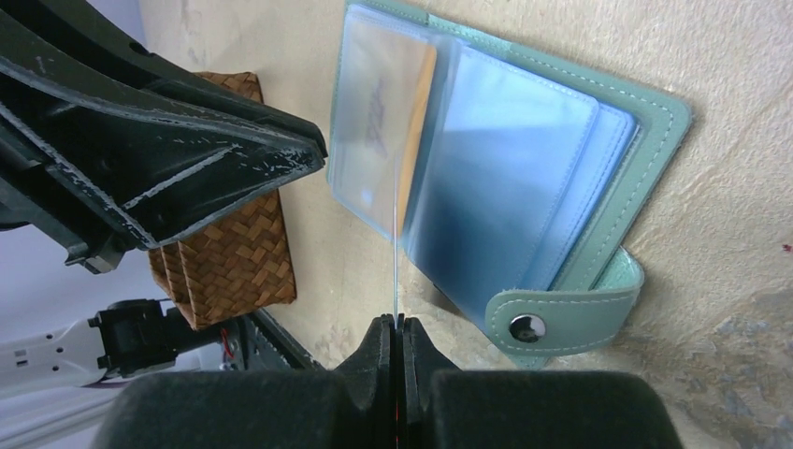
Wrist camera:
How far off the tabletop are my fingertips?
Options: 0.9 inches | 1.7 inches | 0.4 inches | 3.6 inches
1.7 inches
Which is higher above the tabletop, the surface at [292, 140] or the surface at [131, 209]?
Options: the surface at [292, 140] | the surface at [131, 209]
the surface at [131, 209]
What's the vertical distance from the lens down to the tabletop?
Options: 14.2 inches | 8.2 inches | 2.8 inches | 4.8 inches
4.8 inches
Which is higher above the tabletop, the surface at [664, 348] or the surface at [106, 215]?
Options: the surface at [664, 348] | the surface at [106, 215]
the surface at [106, 215]
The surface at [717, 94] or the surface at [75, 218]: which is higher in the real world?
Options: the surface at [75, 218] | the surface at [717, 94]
the surface at [75, 218]
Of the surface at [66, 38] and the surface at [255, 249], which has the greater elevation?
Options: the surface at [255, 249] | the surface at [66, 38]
the surface at [66, 38]
